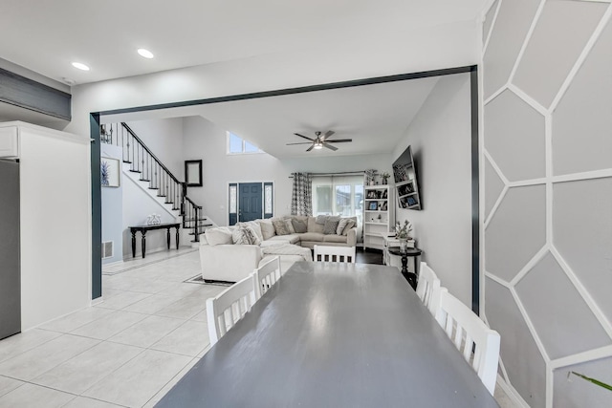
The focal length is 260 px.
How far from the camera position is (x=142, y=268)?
4.91 meters

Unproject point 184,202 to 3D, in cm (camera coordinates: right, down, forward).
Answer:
(-374, -6, 803)

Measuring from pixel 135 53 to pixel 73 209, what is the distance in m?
1.87

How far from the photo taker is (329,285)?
1630 millimetres

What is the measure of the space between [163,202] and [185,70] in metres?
5.15

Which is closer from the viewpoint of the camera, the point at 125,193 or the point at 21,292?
the point at 21,292

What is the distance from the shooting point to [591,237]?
1040 millimetres

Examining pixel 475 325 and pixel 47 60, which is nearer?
pixel 475 325

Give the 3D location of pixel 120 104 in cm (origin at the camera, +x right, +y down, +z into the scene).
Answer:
(-219, -117, 309)

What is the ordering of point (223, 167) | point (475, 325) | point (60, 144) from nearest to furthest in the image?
point (475, 325) < point (60, 144) < point (223, 167)

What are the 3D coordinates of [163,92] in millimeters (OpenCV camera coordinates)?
(-1596, -1258, 2941)

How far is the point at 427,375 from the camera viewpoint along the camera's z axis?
788 millimetres

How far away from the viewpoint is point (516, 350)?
5.02 feet

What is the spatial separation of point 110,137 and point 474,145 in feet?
23.1

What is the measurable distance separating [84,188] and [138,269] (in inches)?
89.5

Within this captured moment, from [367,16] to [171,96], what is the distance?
2175mm

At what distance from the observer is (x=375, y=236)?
7066 millimetres

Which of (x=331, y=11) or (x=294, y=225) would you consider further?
(x=294, y=225)

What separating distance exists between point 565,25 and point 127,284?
520 cm

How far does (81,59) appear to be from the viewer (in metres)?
2.67

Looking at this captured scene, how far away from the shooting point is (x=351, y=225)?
21.4 feet

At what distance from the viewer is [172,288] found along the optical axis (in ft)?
12.5

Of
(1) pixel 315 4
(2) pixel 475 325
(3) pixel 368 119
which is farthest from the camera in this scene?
(3) pixel 368 119
